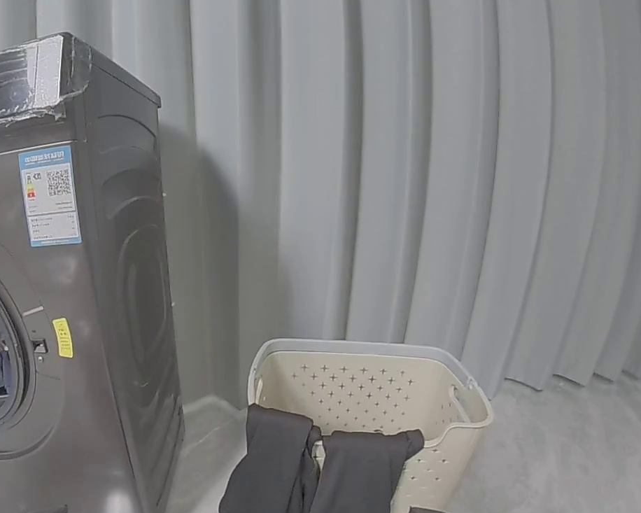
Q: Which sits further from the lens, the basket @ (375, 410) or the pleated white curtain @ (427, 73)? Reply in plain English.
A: Comparing how far the pleated white curtain @ (427, 73) and the basket @ (375, 410) are from the camera, the farther is the pleated white curtain.
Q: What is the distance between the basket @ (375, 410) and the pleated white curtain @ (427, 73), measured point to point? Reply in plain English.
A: The Euclidean distance from the basket @ (375, 410) to the pleated white curtain @ (427, 73) measures 83.4 cm.
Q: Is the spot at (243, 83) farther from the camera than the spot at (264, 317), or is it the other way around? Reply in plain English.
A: From the camera's viewpoint, the farther of the spot at (243, 83) and the spot at (264, 317) is the spot at (264, 317).
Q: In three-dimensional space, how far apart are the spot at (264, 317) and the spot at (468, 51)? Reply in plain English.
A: The Euclidean distance from the spot at (264, 317) to the spot at (468, 51) measures 89.7 cm.
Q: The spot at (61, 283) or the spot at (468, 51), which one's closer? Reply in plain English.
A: Comparing how far the spot at (468, 51) and the spot at (61, 283) are from the camera, the nearer is the spot at (61, 283).
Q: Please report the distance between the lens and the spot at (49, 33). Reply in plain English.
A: Along the camera's viewing axis, the spot at (49, 33) is 69.4 cm out.
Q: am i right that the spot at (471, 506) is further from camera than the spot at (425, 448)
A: yes
